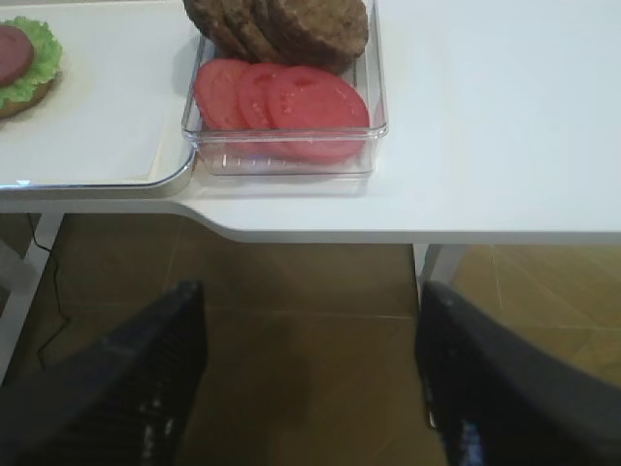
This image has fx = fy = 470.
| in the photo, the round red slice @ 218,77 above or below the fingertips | above |
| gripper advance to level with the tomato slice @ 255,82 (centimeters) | 24.4 |
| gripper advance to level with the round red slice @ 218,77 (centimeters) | 23.9 |
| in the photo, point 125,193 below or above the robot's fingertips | above |
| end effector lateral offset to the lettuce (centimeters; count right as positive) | -21.1 |
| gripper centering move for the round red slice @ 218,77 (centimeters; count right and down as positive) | [-6.4, -3.8] |
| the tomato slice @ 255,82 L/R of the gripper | left |
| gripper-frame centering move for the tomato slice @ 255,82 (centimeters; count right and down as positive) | [-3.9, -3.4] |
